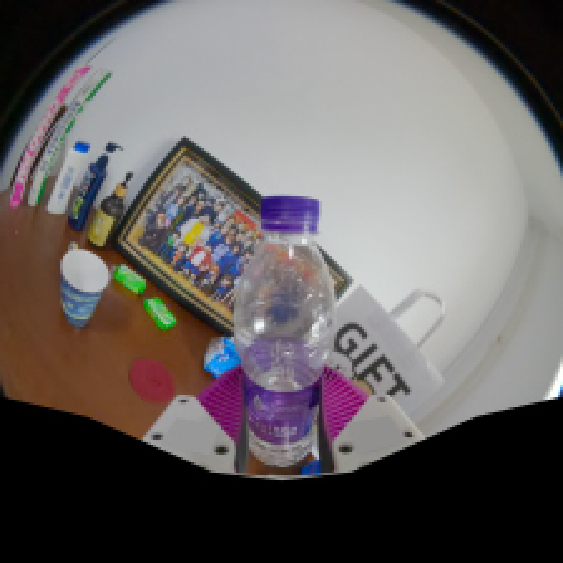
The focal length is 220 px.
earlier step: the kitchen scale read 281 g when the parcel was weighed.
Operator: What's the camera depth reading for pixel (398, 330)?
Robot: 40.3 centimetres
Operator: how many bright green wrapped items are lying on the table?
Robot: two
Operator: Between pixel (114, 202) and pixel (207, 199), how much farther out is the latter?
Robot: 12.9 centimetres
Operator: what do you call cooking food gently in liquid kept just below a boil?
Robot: simmering
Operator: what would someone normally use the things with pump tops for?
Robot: they're for dispensing liquid, like soap or lotion, by pressing the top.
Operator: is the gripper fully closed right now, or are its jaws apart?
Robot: its jaws are apart, with a bottle between them.
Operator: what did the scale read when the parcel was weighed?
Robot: 281 g
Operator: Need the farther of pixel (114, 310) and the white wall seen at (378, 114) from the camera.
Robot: the white wall seen at (378, 114)
